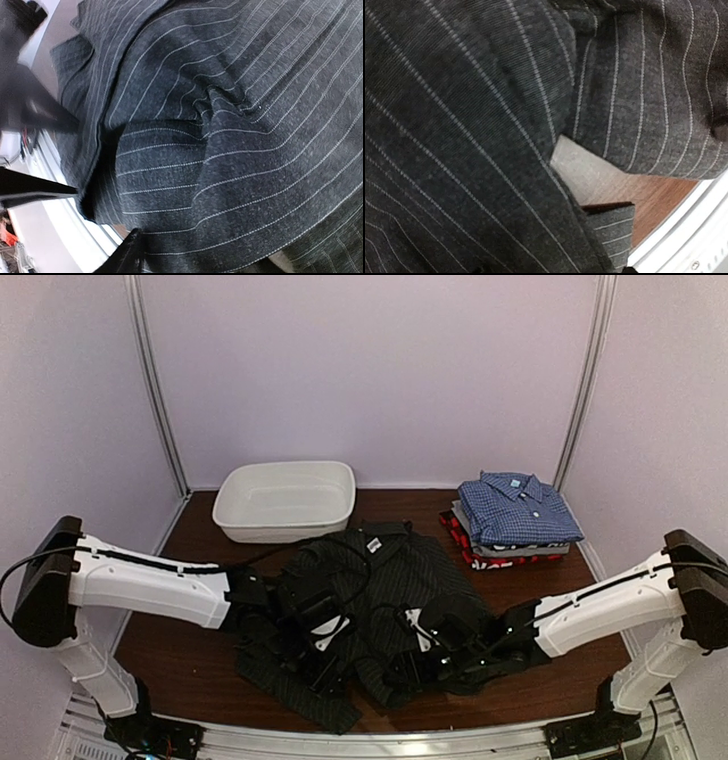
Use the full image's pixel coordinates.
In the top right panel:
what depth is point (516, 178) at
Its depth is about 0.070m.
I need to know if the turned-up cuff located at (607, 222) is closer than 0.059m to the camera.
No
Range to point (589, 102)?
0.082m from the camera.
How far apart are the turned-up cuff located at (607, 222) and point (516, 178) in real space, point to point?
That's roughly 0.089m.
